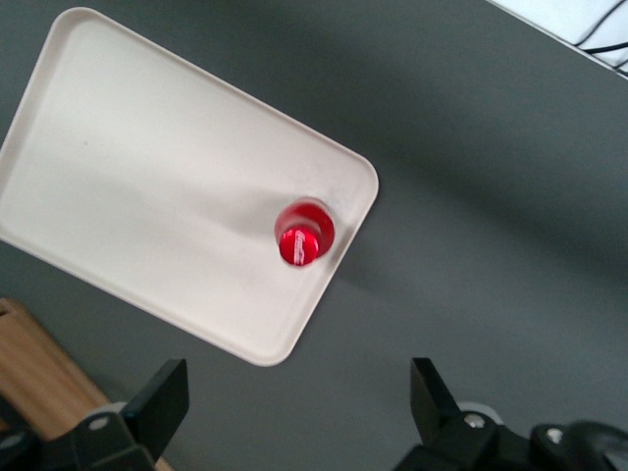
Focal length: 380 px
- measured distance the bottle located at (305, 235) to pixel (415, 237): 8.6 inches.
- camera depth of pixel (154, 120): 16.2 inches.
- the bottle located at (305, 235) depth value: 10.0 inches.
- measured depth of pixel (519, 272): 17.5 inches.
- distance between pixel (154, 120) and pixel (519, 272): 17.8 inches.
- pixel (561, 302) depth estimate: 17.8 inches.
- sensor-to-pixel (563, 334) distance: 18.0 inches.
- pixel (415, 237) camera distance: 17.2 inches.
